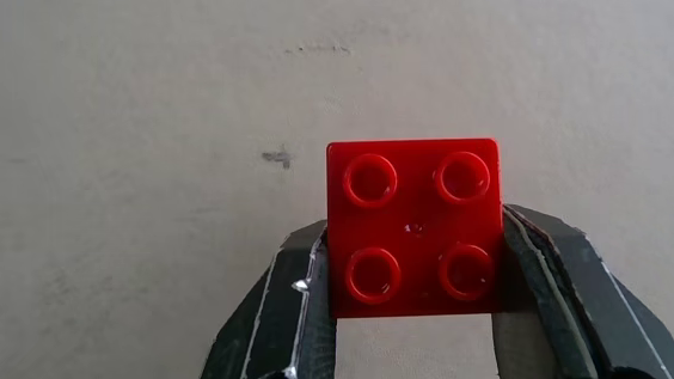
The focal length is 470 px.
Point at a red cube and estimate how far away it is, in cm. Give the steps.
Position in the image: (416, 242)
Opposite edges: (412, 140), (417, 314)
Span in pixels = √((417 - 412)² + (314 - 140)²) = 174 px
Physical span ≈ 3.1 cm
Depth = focal length × physical span / span in pixels = 470 × 3.1 / 174 = 8.4 cm
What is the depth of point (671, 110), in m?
0.151
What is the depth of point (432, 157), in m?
0.083
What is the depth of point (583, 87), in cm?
15.0
